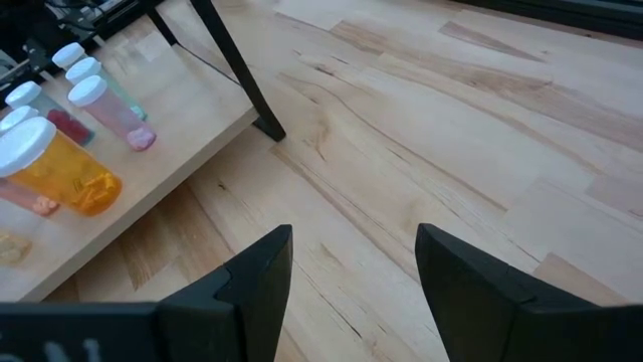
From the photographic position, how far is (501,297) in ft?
0.20

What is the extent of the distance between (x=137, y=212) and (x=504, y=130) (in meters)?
0.28

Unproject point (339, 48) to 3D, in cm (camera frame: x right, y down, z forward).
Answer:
(1.8, -14.3, 35.0)

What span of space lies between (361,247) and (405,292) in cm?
3.9

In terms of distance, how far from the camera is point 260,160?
29.0 cm

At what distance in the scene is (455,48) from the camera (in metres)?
0.30

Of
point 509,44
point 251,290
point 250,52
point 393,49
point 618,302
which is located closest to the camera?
point 251,290

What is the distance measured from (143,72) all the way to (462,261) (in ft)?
1.31

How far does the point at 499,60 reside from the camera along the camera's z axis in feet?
0.89

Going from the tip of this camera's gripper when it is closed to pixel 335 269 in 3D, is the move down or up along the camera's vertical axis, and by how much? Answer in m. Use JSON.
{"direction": "down", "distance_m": 0.038}

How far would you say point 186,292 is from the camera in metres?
0.06

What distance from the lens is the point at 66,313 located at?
0.120ft

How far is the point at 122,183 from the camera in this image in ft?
0.86

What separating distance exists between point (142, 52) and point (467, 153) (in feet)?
1.68

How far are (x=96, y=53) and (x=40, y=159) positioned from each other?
1.594 ft

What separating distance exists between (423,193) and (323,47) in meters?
0.22

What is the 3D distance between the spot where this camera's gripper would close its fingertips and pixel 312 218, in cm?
13.2

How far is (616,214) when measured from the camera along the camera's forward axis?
18.1 cm

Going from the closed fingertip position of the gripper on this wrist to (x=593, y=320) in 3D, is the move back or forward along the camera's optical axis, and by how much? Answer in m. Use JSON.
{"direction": "back", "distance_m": 0.066}

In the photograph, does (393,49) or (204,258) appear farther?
(393,49)

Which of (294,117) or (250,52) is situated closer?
(294,117)

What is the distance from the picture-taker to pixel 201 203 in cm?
28.2

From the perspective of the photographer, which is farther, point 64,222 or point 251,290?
point 64,222

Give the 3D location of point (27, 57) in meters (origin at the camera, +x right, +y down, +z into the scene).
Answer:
(-0.558, -0.235, 0.615)

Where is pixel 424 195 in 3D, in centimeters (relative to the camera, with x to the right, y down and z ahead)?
(6.9, 0.9, 22.3)

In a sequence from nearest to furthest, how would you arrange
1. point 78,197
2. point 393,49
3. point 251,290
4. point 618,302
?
point 251,290
point 618,302
point 78,197
point 393,49

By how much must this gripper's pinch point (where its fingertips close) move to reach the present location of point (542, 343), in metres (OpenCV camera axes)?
(0.024, 0.007, -0.058)
